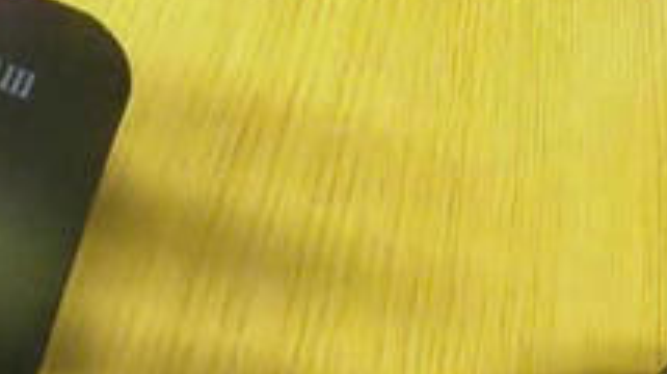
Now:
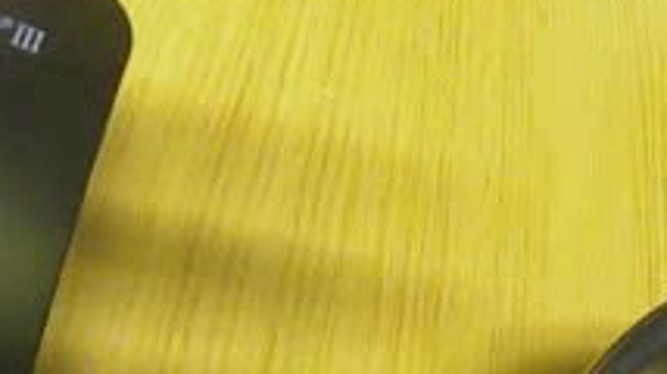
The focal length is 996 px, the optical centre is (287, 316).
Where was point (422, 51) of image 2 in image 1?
[433, 83]
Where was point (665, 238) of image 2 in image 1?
out of view
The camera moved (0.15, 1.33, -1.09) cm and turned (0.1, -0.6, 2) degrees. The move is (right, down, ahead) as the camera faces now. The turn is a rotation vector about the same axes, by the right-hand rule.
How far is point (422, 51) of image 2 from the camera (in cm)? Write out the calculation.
Same point in image 1: (433, 83)
Lens distortion: too large to triangulate
Depth by eye ≈ 29.1 cm
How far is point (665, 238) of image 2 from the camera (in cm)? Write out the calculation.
Same point in image 1: out of view, so can't triangulate
Depth by eye ≈ 31.5 cm
